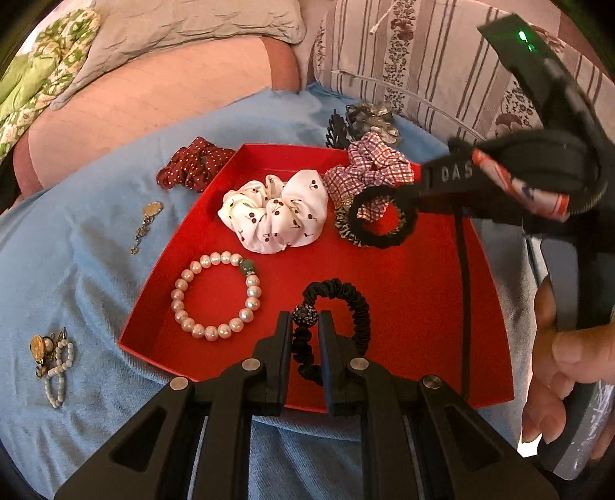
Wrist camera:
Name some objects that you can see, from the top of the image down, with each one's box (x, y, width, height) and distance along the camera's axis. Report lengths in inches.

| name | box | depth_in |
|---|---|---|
| black hair clip | [326, 110, 24, 40] | 10.5 |
| red polka dot scrunchie | [156, 137, 79, 55] | 9.0 |
| red tray | [119, 144, 395, 268] | 6.6 |
| white cherry scrunchie | [218, 170, 110, 84] | 6.2 |
| black hair tie | [346, 184, 72, 65] | 6.5 |
| gold pendant charm | [130, 202, 33, 53] | 8.5 |
| pearl bracelet | [171, 251, 91, 90] | 5.7 |

